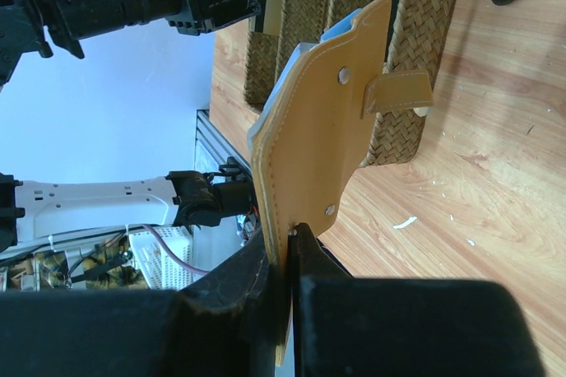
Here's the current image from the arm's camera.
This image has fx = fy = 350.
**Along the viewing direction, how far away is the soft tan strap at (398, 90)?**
17.6 cm

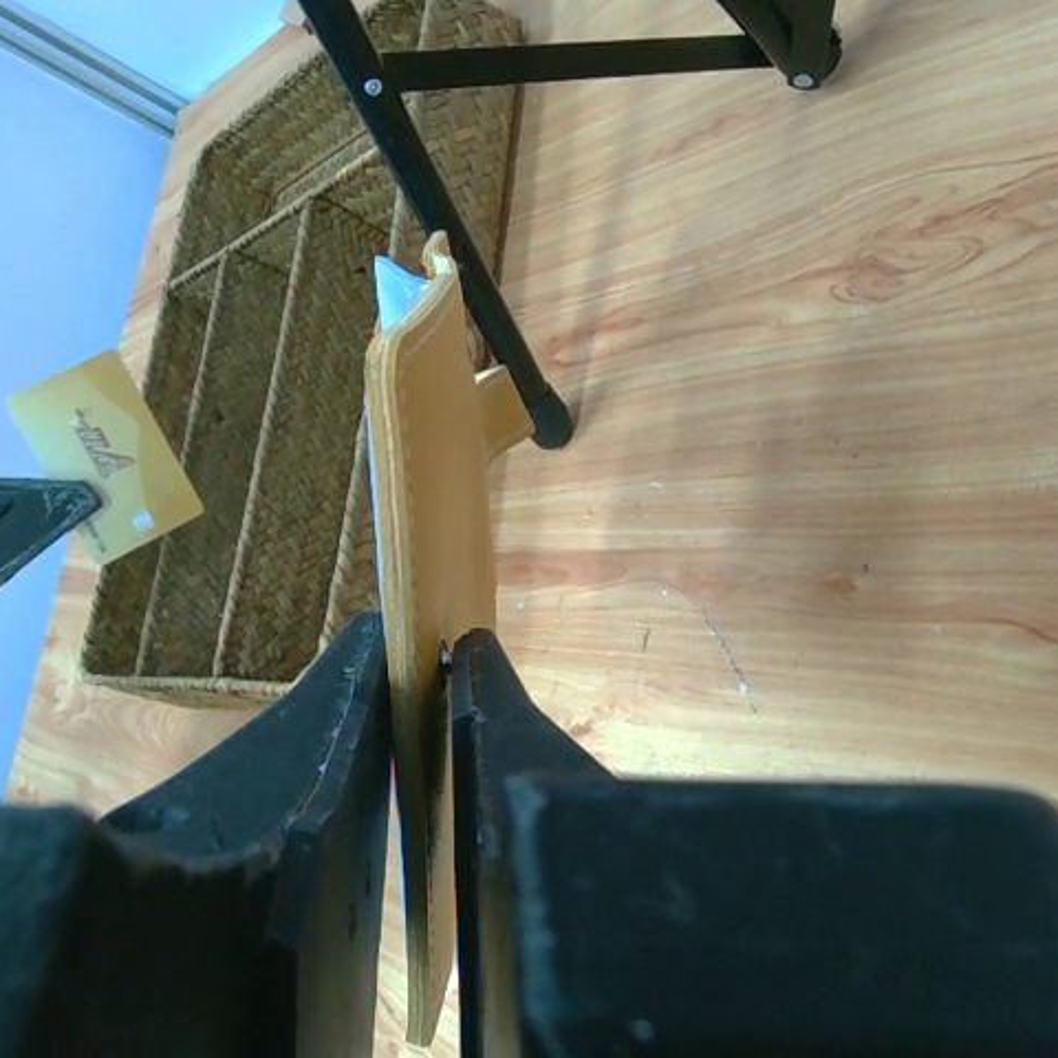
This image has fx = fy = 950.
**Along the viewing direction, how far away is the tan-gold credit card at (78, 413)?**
42.2 cm

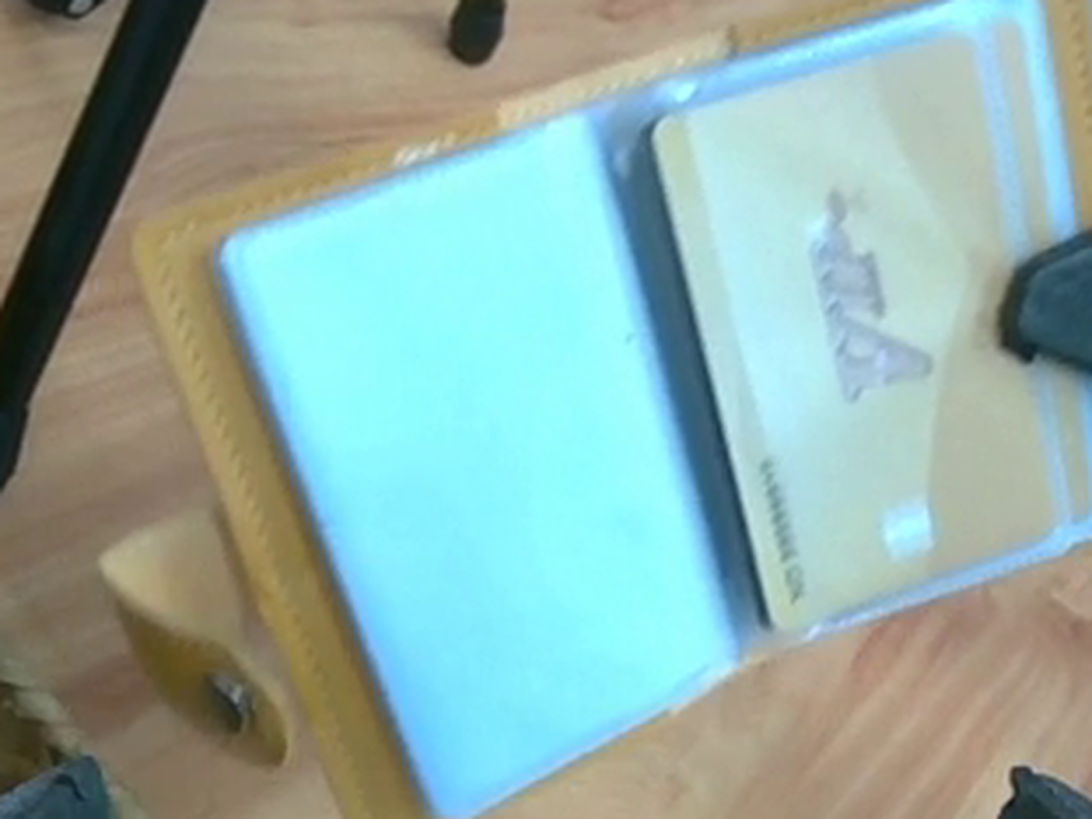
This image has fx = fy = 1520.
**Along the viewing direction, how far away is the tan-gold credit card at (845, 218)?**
23.7 cm

